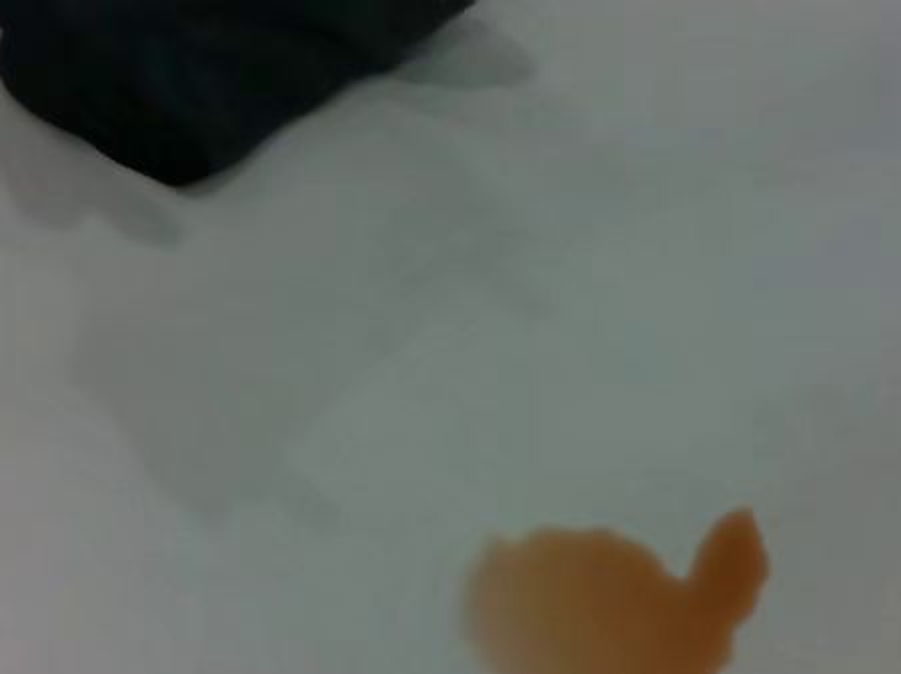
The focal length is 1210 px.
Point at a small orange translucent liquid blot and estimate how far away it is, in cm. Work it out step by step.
Position in the image: (601, 641)
Edges: (475, 641), (752, 613)
Size in the image = √((752 − 475)² + (641 − 613)²) = 278 px
True size ≈ 5.8 cm
Depth = focal length × true size ÷ size in the image = 1210 × 5.8 ÷ 278 = 25.2 cm
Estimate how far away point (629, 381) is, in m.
0.280
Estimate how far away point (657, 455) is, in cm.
27.0
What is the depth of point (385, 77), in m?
0.326
